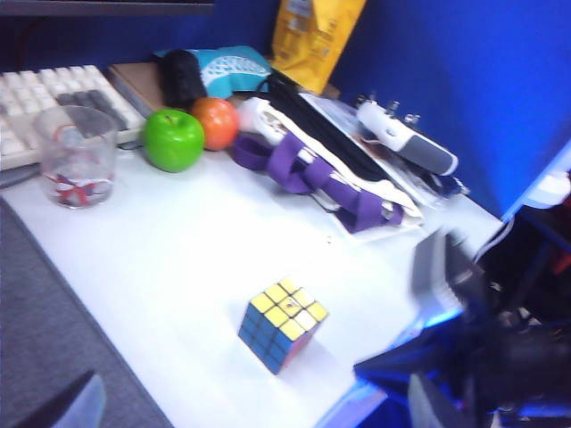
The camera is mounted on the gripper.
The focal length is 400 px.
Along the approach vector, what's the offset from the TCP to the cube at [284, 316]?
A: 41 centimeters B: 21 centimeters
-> B
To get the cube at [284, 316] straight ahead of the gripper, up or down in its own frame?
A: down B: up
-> A
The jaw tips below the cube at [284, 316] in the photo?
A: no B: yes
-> B
